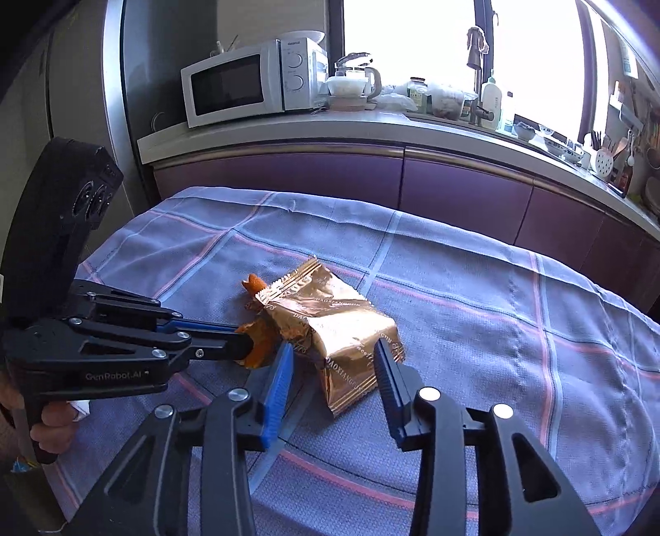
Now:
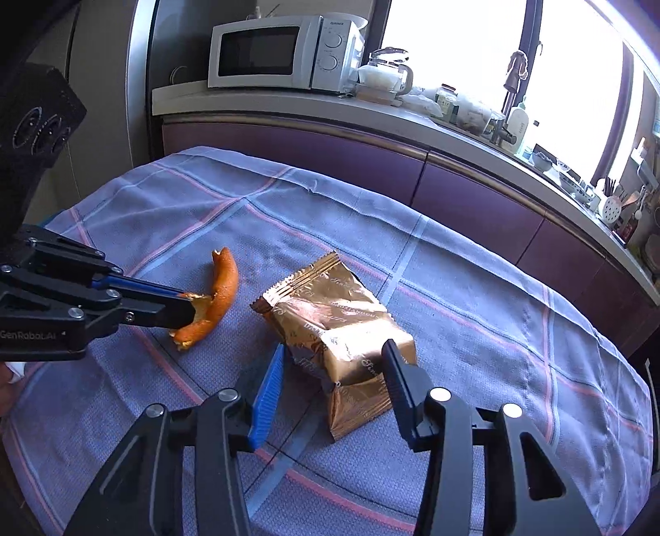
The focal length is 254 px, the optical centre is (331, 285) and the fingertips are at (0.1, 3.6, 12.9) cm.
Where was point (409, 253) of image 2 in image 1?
[385, 249]
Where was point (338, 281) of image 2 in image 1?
[320, 281]
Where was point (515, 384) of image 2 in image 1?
[504, 354]
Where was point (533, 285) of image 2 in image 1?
[518, 254]
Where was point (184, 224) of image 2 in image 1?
[184, 261]
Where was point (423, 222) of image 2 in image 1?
[396, 217]
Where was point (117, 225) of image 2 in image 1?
[127, 271]
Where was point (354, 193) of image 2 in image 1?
[329, 205]
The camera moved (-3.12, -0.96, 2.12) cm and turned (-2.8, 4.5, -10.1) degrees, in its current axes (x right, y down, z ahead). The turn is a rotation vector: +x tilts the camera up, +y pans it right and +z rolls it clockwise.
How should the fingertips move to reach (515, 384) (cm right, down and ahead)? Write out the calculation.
Same point in image 1: (504, 354)
Lens distortion: too large to triangulate
Estimated depth: about 14.0 cm
Right of the camera: about 13.5 cm
Down from the camera: about 7.3 cm
From the fingertips = (right, down, depth) - fingertips = (13.5, 7.3, 14.0) - (0.1, 3.6, 12.9) = (13.4, 3.7, 1.1) cm
Between the fingers? no
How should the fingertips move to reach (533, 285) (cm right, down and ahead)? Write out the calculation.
Same point in image 1: (518, 254)
Lens distortion: too large to triangulate
Estimated depth: about 21.0 cm
Right of the camera: about 21.8 cm
Down from the camera: about -0.1 cm
From the fingertips = (right, down, depth) - fingertips = (21.8, -0.1, 21.0) - (0.1, 3.6, 12.9) = (21.7, -3.7, 8.1) cm
Between the fingers? no
